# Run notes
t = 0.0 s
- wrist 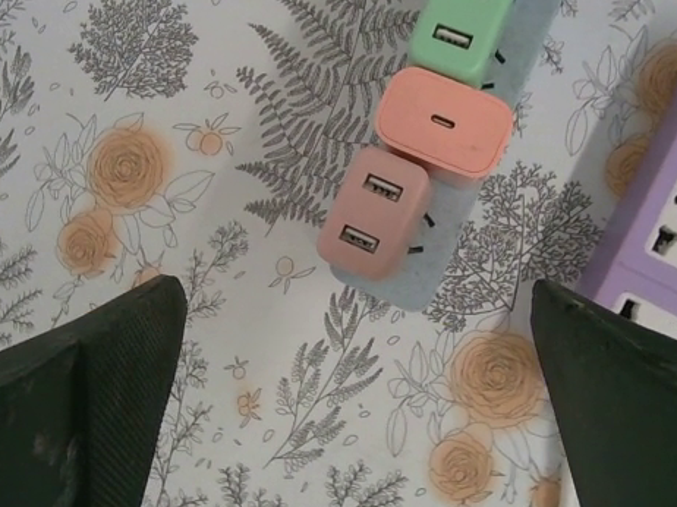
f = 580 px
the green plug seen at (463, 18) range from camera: 183 mm
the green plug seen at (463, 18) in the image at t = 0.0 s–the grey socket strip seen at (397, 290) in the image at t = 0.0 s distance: 104 mm
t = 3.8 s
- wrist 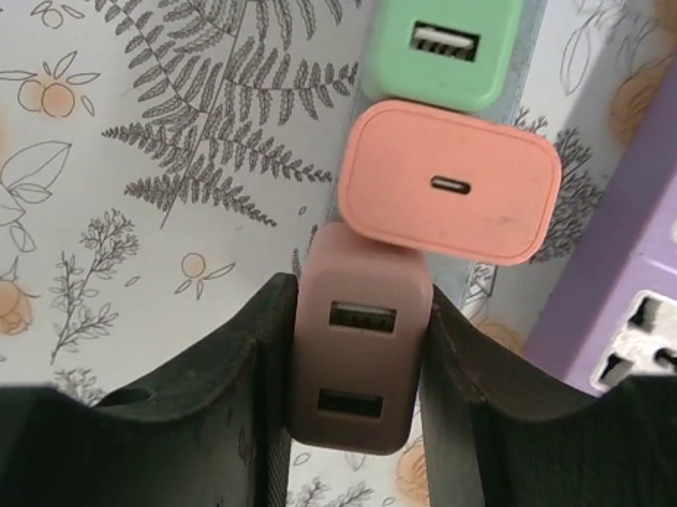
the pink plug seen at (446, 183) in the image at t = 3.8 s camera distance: 111 mm
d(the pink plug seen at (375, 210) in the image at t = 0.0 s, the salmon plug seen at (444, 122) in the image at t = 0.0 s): 37 mm
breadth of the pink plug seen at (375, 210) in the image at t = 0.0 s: 28 mm
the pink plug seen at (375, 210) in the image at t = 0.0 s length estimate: 41 mm
